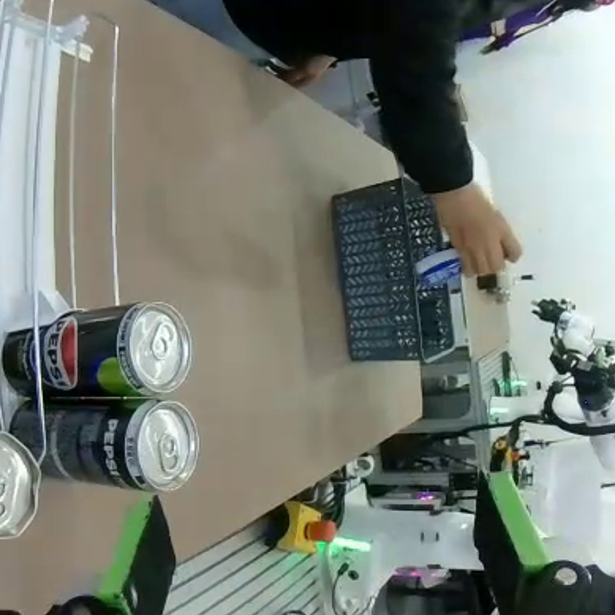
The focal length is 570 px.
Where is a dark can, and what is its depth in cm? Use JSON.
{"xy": [127, 445], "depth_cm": 31.0}
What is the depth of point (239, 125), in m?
0.692
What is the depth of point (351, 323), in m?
0.924
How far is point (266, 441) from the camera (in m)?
0.691
